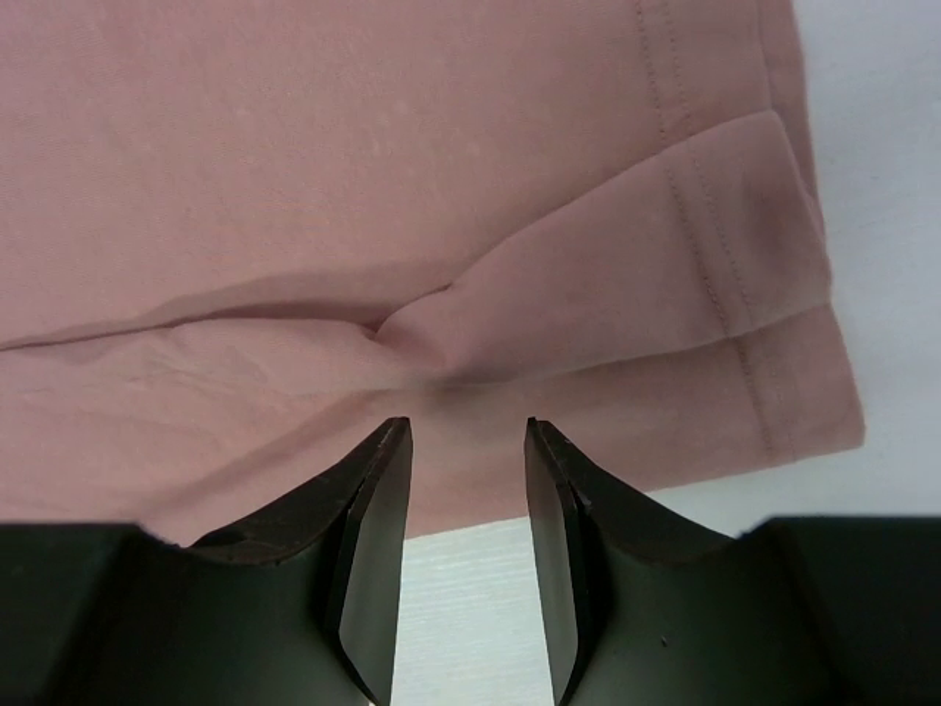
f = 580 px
If a vertical crop line were drawn between the hem @ (735, 294) and the small fabric ridge @ (441, 316), which side, right or left, should you keep to retain the small fabric ridge @ (441, 316)? Answer: left
Taking x as the pixel column, increasing rightward, which object would argmin over x return: the small fabric ridge @ (441, 316) or the hem @ (735, 294)? Answer: the small fabric ridge
